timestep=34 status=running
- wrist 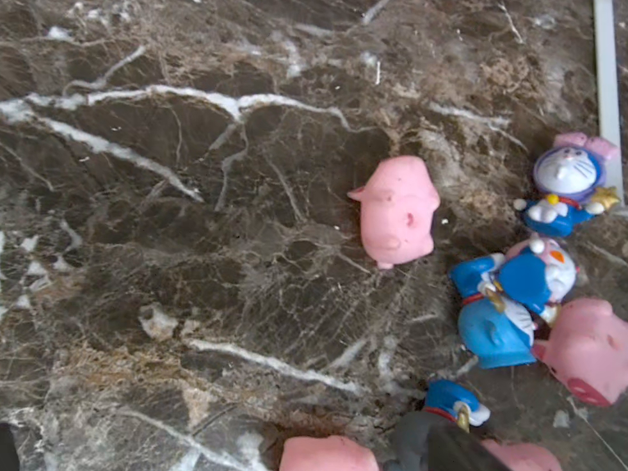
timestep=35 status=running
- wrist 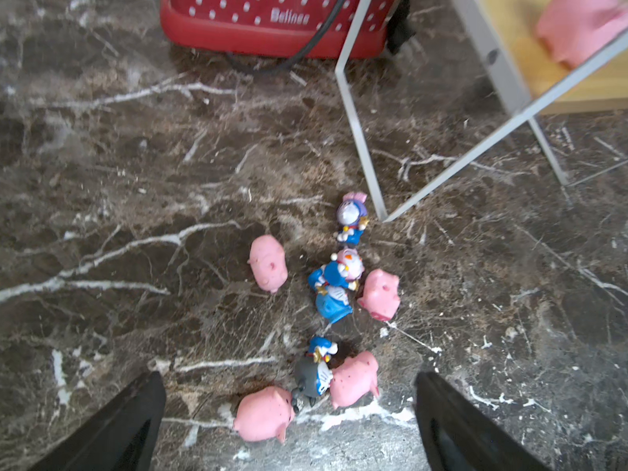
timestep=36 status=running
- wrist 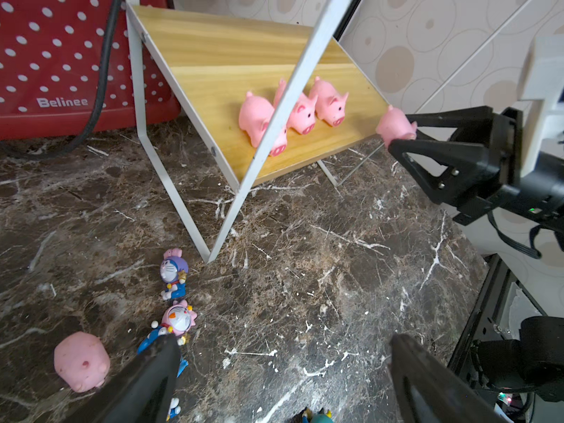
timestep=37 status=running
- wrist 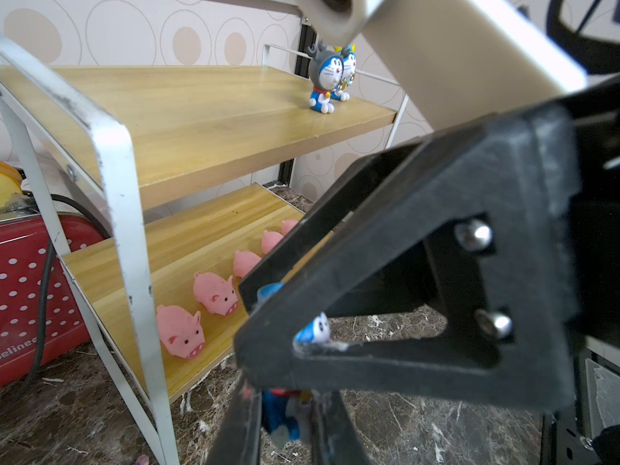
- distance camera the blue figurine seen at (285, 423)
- It's 9 centimetres away.
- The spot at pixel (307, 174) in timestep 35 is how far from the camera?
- Close to 30 centimetres.
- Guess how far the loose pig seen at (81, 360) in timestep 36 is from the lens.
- 20 centimetres or so.
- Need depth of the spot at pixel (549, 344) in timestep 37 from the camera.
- It's 7 centimetres away.
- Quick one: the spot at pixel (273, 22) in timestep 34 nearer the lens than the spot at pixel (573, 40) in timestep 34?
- yep
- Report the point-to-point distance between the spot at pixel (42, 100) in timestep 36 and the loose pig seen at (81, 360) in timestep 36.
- About 25 centimetres.
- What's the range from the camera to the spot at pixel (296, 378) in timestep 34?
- Roughly 20 centimetres from the viewpoint.
